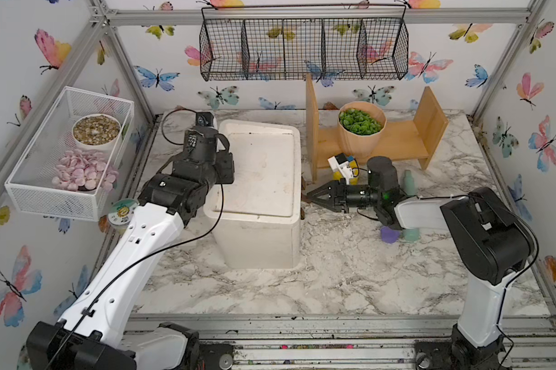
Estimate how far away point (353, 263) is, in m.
0.898
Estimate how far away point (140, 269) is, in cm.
44.6
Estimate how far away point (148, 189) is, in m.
0.522
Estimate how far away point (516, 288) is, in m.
0.852
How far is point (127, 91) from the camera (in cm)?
110.6
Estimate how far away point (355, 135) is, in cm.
92.2
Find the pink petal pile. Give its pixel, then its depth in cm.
(76, 169), 63.6 cm
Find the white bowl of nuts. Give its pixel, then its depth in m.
(93, 131), 0.736 m
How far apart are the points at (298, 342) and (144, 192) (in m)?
0.517
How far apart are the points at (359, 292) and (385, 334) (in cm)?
10.7
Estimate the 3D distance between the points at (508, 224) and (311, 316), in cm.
50.8
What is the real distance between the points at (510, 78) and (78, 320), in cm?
122.9
